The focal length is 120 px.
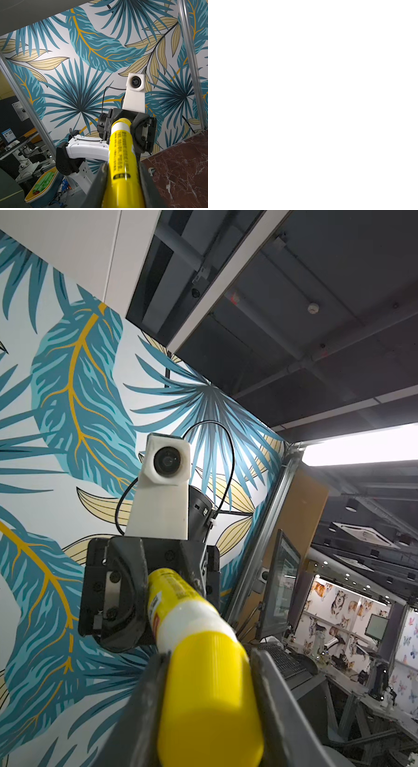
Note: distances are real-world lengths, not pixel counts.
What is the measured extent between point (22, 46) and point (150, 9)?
699 millimetres

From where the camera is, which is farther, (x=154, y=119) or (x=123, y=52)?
(x=123, y=52)

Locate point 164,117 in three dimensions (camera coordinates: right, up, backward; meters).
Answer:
(0.429, -0.087, -0.767)

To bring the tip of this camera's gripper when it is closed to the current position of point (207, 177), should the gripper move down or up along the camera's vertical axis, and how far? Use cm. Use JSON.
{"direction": "down", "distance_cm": 28.4}

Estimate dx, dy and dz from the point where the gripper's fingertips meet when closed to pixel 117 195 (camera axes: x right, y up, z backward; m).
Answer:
(-0.008, 0.003, 0.031)

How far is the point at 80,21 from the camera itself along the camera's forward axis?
621 millimetres

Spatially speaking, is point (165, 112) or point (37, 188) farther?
point (37, 188)

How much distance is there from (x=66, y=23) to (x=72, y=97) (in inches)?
14.17

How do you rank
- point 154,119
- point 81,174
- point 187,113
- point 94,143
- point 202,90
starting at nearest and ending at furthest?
point 154,119
point 94,143
point 81,174
point 202,90
point 187,113

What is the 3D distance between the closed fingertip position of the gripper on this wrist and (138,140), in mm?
84

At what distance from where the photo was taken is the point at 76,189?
2.708 feet

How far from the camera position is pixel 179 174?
1.892 ft

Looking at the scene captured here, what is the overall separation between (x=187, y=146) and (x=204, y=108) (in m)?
0.28

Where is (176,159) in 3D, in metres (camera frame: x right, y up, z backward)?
(0.442, -0.316, -0.656)

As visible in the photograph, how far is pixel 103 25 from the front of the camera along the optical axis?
0.62 metres

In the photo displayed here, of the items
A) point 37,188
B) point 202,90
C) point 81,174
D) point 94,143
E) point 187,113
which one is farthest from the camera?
point 37,188

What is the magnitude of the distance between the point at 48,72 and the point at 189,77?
34.13 inches

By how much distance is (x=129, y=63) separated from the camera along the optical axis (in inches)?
26.60

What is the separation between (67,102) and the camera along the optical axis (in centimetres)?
73.7

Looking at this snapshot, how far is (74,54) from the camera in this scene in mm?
664

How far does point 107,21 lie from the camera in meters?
0.62

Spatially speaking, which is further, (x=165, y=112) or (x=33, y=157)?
(x=33, y=157)

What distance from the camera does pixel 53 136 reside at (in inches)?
31.04

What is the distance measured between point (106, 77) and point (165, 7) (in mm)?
493

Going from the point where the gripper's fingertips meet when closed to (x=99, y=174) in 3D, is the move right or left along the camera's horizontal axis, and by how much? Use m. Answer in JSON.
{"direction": "left", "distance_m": 0.018}

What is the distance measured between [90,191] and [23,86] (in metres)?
0.78

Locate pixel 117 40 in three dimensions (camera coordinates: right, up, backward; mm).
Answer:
(82, 332, -642)
